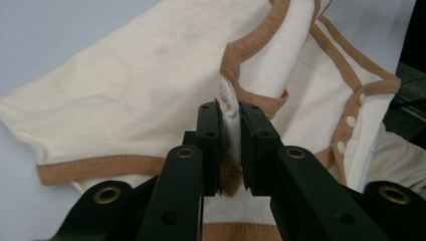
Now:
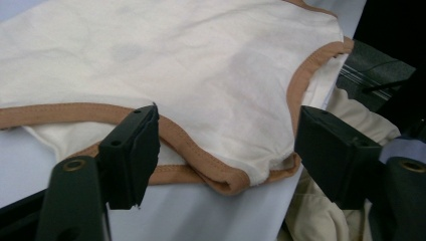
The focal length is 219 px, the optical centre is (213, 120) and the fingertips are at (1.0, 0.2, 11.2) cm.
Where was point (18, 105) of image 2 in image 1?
[67, 160]
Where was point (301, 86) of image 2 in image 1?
[345, 134]
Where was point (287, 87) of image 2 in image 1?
[331, 138]
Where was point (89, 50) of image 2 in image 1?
[130, 96]
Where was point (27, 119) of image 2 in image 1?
[75, 175]
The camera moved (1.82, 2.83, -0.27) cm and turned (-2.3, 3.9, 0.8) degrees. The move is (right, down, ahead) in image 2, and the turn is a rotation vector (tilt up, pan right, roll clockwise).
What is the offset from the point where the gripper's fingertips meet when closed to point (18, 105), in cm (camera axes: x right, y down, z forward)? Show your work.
Same point in image 1: (67, 160)
Lens distortion: small
With the camera's turn undone = (67, 160) rotated by (2.3, -3.9, -0.8) degrees = (46, 155)
Parallax in y = 155 - 105 = 50 px
Pixels from centre = 155 - 120 = 35 px
Depth = (focal length * move down - pixels from centre * move ahead) / parallax = (219 * 2.83 - 35 * (-0.27)) / 50 = (619.77 - (-9.45)) / 50 = 629.22 / 50 = 12.6 cm
Right of the camera = (x - centre x) * depth / focal length = (18 - 213) * 12.6 / 219 = -11.2 cm
Down from the camera = (y - centre y) * depth / focal length = (105 - 120) * 12.6 / 219 = -0.9 cm
From the fingertips = (right, down, depth) - fingertips = (-11.2, -0.9, 12.6) - (1.0, 0.2, 11.2) = (-12.2, -1.1, 1.4) cm
If I closed now, would that point be between the fingertips? no
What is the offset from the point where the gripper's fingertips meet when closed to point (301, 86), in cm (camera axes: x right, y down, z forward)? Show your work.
Same point in image 1: (345, 134)
Lens distortion: small
With the camera's turn undone = (345, 134) rotated by (2.3, -3.9, -0.8) degrees = (325, 123)
Parallax in y = 123 - 86 = 37 px
Pixels from centre = 123 - 120 = 3 px
Depth = (focal length * move down - pixels from centre * move ahead) / parallax = (219 * 2.83 - 3 * (-0.27)) / 37 = (619.77 - (-0.81)) / 37 = 620.58 / 37 = 16.8 cm
Right of the camera = (x - centre x) * depth / focal length = (301 - 213) * 16.8 / 219 = 6.8 cm
Down from the camera = (y - centre y) * depth / focal length = (86 - 120) * 16.8 / 219 = -2.6 cm
From the fingertips = (right, down, depth) - fingertips = (6.8, -2.6, 16.8) - (1.0, 0.2, 11.2) = (5.8, -2.8, 5.6) cm
If I closed now, would that point be between the fingertips? no
